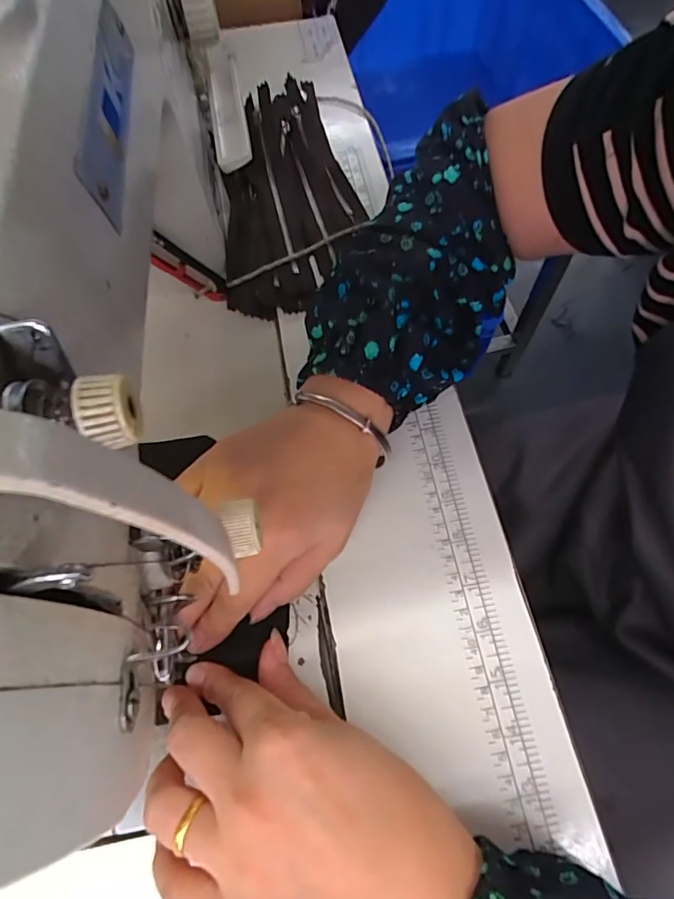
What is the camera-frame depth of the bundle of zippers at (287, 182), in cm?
41.2
